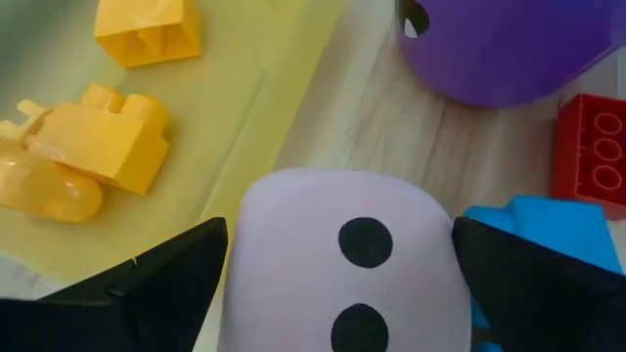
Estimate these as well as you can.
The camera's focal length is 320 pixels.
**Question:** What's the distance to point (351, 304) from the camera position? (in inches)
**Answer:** 3.9 inches

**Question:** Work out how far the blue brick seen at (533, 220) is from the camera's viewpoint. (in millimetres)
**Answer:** 144 millimetres

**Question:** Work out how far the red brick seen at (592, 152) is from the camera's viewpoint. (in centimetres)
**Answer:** 16.4 centimetres

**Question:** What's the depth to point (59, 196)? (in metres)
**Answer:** 0.179 metres

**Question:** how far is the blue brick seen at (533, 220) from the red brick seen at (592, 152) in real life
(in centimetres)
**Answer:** 5.9 centimetres

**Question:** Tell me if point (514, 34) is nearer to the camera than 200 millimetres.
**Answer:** Yes

